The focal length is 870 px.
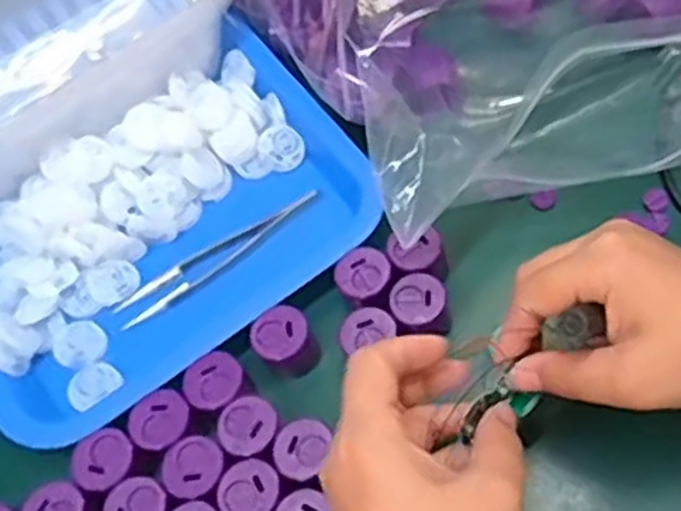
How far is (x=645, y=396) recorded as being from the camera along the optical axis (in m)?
0.332

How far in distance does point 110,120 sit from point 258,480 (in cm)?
23.6

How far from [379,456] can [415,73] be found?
257mm

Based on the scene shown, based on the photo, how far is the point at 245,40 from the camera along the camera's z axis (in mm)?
539

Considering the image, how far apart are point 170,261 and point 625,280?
10.60 inches

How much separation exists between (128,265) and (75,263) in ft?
0.093

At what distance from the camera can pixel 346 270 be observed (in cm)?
45.1

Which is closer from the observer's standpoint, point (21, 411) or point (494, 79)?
point (21, 411)

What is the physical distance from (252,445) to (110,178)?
185 mm

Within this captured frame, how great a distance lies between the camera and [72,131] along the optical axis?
1.713 ft

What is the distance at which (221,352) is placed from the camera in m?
0.444

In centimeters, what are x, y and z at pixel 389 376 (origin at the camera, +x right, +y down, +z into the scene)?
(2.1, 4.8, 35.1)

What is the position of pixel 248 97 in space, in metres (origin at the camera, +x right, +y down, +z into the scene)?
(-0.051, -0.092, 0.515)

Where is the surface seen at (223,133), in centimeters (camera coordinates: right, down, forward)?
(-6.5, -7.1, 51.7)

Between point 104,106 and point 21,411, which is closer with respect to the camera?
point 21,411

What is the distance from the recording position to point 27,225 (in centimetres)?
49.2

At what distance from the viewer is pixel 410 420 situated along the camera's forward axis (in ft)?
1.239

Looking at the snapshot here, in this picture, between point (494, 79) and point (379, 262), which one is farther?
point (494, 79)

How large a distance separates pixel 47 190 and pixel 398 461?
0.273 metres

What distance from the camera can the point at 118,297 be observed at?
0.496m

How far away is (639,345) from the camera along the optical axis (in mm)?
330
